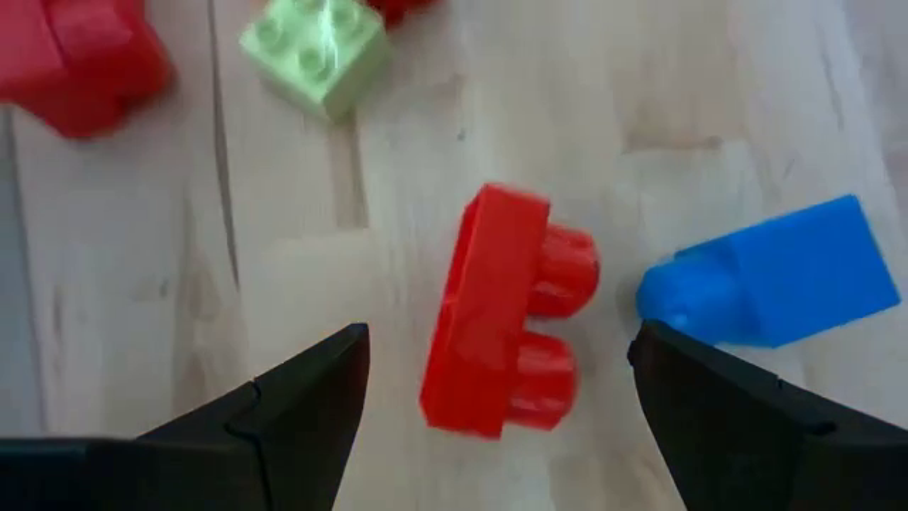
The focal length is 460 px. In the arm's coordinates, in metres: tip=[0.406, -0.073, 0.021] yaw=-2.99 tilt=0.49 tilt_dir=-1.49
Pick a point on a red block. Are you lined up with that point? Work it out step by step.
Red block: at (504, 314)
Spot straight below the gripper: (498, 339)
Error right in the picture ≈ 0.002 m
Error up in the picture ≈ 0.007 m
Picture right, in the arm's axes = (cos(yaw), sin(yaw)) = (cos(-2.99), sin(-2.99)) = (-0.989, -0.151)
Picture up, in the arm's axes = (-sin(yaw), cos(yaw)) = (0.151, -0.989)
Move = error right × picture right + error up × picture up = 0.002 × (-0.989, -0.151) + 0.007 × (0.151, -0.989) = (-0.001, -0.007) m
Goal = tip + move = (0.406, -0.073) + (-0.001, -0.007) = (0.405, -0.080) m
Length of the move = √((-0.001)² + (-0.007)²) = 0.007 m
Lined up (within 0.02 m)? 0.007 < 0.02, so yes
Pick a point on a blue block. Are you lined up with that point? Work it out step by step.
Blue block: at (773, 268)
Spot straight below the gripper: (498, 339)
Error right in the picture ≈ 0.072 m
Error up in the picture ≈ 0.017 m
Picture right, in the arm's axes = (cos(yaw), sin(yaw)) = (cos(-2.99), sin(-2.99)) = (-0.989, -0.151)
Picture up, in the arm's axes = (-sin(yaw), cos(yaw)) = (0.151, -0.989)
Move = error right × picture right + error up × picture up = 0.072 × (-0.989, -0.151) + 0.017 × (0.151, -0.989) = (-0.069, -0.028) m
Goal = tip + move = (0.406, -0.073) + (-0.069, -0.028) = (0.337, -0.101) m
Length of the move = √((-0.069)² + (-0.028)²) = 0.074 m
Lined up (within 0.02 m)? 0.074 ≥ 0.02, so no
